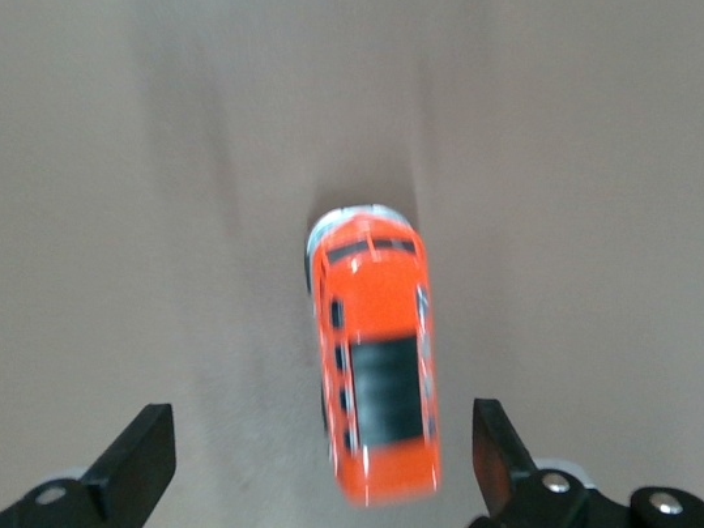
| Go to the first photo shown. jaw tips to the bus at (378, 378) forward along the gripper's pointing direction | 3.2 centimetres |
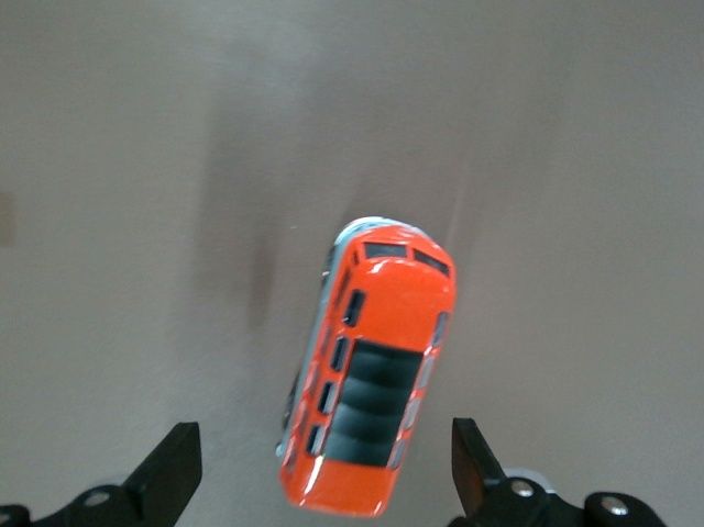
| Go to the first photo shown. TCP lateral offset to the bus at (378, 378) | 1.8 centimetres to the right |
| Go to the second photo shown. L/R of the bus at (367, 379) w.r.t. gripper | right |
